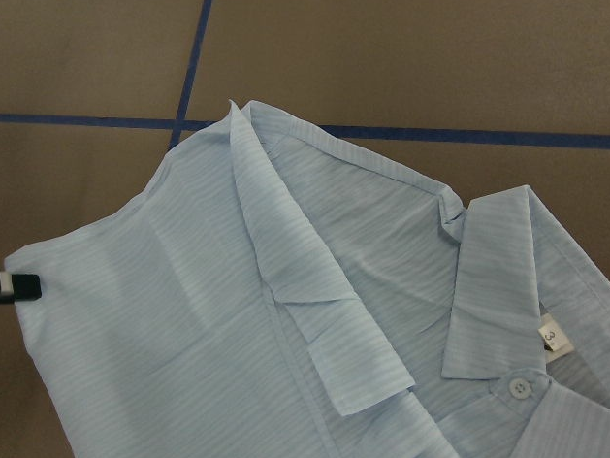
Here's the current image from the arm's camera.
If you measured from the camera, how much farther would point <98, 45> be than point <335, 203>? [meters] 0.131 m
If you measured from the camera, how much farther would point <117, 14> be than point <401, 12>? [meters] 0.113 m
